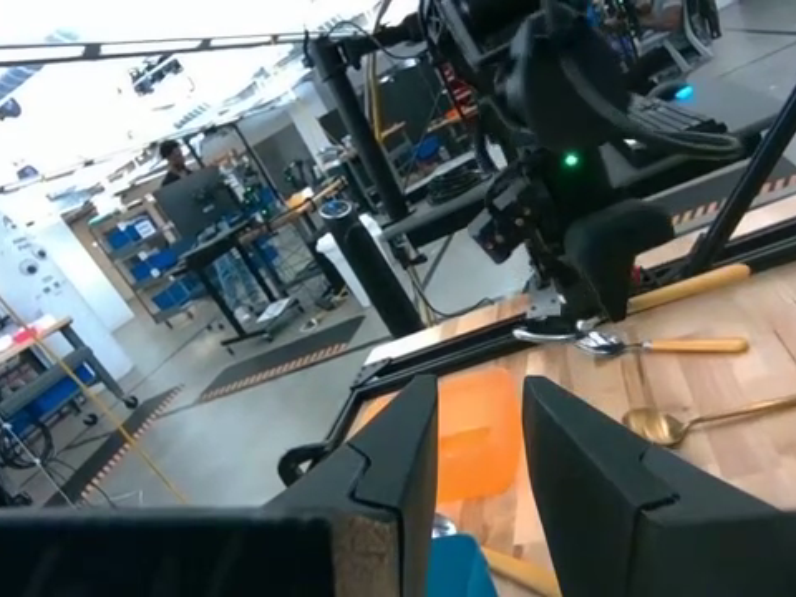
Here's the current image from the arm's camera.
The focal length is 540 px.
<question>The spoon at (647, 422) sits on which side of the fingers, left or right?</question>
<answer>right</answer>
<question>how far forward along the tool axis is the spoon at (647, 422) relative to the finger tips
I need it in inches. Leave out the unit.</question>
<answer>13.0</answer>
